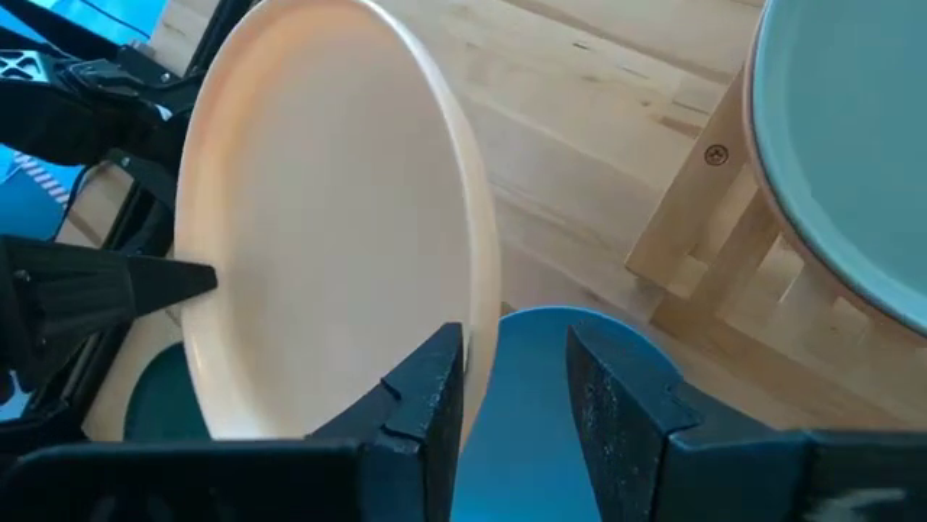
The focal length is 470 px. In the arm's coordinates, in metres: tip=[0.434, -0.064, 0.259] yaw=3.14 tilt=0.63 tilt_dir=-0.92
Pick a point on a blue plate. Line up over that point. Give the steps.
Blue plate: pixel (842, 64)
Spot straight below the gripper: (630, 328)
Offset right in the picture ≈ 0.087 m
Offset up in the picture ≈ 0.089 m
Picture right, in the arm's axes = (cos(yaw), sin(yaw)) = (cos(3.14), sin(3.14)) = (-1.000, 0.002)
Picture up, in the arm's axes = (-sin(yaw), cos(yaw)) = (-0.002, -1.000)
Move = offset right × picture right + offset up × picture up = 0.087 × (-1.000, 0.002) + 0.089 × (-0.002, -1.000) = (-0.087, -0.089) m
Goal = tip + move = (0.434, -0.064) + (-0.087, -0.089) = (0.347, -0.153) m
Length of the move = √((-0.087)² + (-0.089)²) = 0.124 m
Already lined up (within 0.02 m)? 0.124 ≥ 0.02, so no
